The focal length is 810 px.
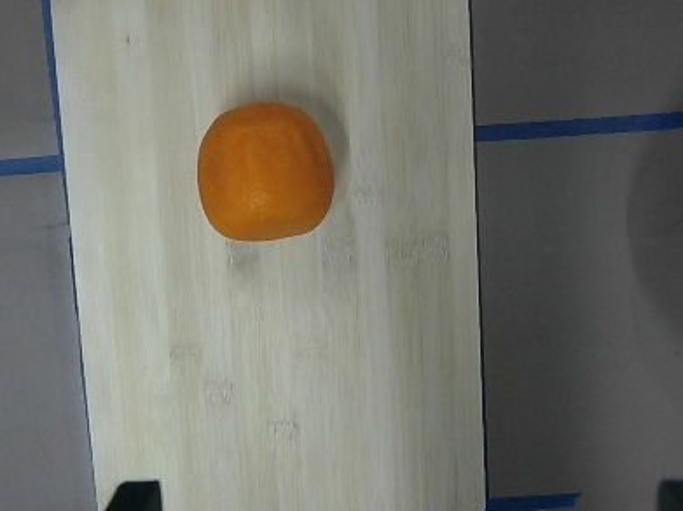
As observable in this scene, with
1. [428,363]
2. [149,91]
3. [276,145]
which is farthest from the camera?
[428,363]

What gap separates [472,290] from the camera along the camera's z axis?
1.590 ft

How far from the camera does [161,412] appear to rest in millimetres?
495

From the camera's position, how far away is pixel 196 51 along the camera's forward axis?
0.459 metres

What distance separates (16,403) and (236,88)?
24.1 centimetres

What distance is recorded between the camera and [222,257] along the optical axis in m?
0.479

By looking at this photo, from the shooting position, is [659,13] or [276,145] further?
[659,13]

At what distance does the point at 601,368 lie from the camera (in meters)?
0.510

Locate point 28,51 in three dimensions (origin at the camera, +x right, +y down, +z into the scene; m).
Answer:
(-0.184, -0.120, 0.471)

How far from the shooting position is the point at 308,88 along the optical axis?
46.3 centimetres

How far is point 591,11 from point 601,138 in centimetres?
7.6

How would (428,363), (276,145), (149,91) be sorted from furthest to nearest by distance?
(428,363) → (149,91) → (276,145)

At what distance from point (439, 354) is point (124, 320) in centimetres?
18.9

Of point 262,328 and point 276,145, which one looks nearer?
point 276,145

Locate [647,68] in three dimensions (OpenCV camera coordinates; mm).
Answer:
(182, -111, 478)

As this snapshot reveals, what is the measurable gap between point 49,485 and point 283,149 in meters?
0.277

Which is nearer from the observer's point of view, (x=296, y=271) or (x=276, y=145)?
(x=276, y=145)

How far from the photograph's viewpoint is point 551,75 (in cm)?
47.7

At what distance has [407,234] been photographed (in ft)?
1.567

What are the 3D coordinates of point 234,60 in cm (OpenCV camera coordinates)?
(-6.1, -11.2, 46.0)

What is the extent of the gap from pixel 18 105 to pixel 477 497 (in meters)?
0.368

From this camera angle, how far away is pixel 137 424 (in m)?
0.496

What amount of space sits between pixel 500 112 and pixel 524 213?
63 mm
